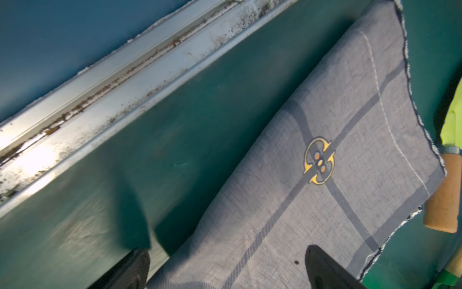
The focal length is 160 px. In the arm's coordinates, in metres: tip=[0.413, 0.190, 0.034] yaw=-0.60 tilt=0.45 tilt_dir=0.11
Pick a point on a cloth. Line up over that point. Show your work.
Cloth: at (340, 167)
Where the gripper would land: (226, 234)
Error right in the image ≈ 0.104 m
Error up in the image ≈ 0.027 m
Image right, in the arm's axes = (cos(yaw), sin(yaw)) = (cos(-0.60), sin(-0.60)) = (0.825, -0.565)
Image up, in the arm's axes = (-sin(yaw), cos(yaw)) = (0.565, 0.825)
Move = error right × image right + error up × image up = 0.104 × (0.825, -0.565) + 0.027 × (0.565, 0.825) = (0.101, -0.036) m
Target = tip + move = (0.413, 0.190) + (0.101, -0.036) = (0.514, 0.154) m
Length of the move = √(0.101² + (-0.036)²) = 0.107 m
Lined up before moving (within 0.02 m)? 0.107 ≥ 0.02, so no
